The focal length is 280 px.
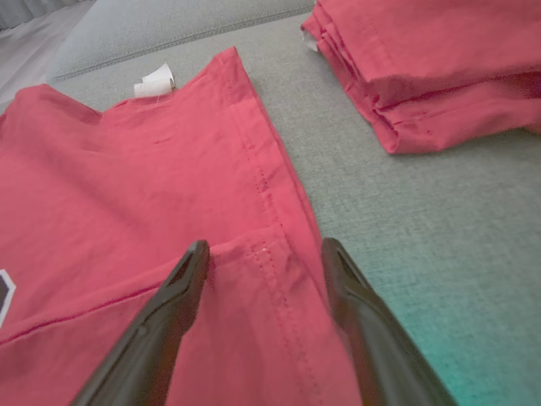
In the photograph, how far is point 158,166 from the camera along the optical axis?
6.01 inches

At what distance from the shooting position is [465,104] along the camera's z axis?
13.2 centimetres

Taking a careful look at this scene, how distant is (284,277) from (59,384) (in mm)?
90

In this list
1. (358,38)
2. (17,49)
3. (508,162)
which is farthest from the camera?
(17,49)

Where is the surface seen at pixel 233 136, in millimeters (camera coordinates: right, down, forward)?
(-21, -38, 160)

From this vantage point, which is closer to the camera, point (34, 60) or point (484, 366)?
point (484, 366)

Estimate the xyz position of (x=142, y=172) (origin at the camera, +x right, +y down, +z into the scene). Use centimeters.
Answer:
(-6.9, -1.6, 14.9)

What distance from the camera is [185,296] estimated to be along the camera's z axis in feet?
0.26

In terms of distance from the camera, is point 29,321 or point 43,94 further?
point 43,94

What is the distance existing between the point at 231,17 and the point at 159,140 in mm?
376

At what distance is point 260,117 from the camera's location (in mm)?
163

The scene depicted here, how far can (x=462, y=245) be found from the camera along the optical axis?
0.11m

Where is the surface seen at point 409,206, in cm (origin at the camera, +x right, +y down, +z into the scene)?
(6.0, 0.2, 12.2)

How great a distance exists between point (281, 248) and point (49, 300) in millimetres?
99

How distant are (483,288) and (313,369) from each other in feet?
0.22

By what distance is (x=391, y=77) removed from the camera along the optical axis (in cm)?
13.7

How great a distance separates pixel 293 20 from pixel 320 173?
24.6cm

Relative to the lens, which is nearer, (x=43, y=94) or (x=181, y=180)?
(x=181, y=180)

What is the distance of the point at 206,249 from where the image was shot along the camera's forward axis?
0.10m

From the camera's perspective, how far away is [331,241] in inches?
3.87

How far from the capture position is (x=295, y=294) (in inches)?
3.88

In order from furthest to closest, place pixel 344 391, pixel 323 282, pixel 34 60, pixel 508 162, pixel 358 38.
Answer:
pixel 34 60 → pixel 358 38 → pixel 508 162 → pixel 323 282 → pixel 344 391
